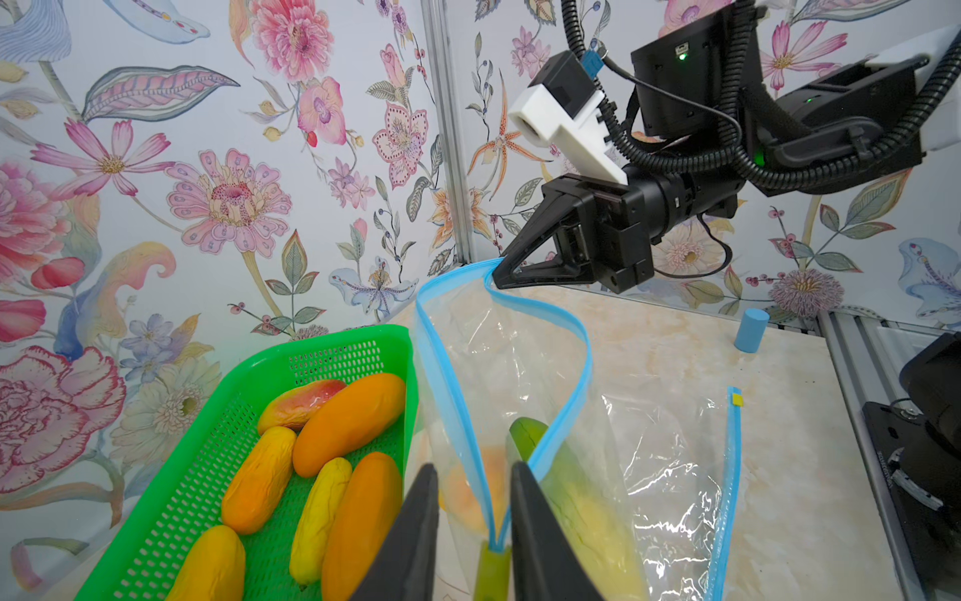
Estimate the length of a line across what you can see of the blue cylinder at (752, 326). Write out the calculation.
Real span ≈ 6.4 cm
Edge pixels: (743, 351), (759, 309)
Apparent span = sqrt((759 - 743)^2 + (351 - 309)^2) = 45 px
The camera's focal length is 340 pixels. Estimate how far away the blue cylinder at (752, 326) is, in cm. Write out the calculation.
Distance from the camera = focal length * real span / apparent span = 340 * 6.4 / 45 = 48.4 cm
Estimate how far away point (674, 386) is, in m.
0.479
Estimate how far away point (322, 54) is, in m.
0.544
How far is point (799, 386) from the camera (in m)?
0.453
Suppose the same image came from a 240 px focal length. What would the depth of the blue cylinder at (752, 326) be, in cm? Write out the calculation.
Distance from the camera = focal length * real span / apparent span = 240 * 6.4 / 45 = 34.1 cm
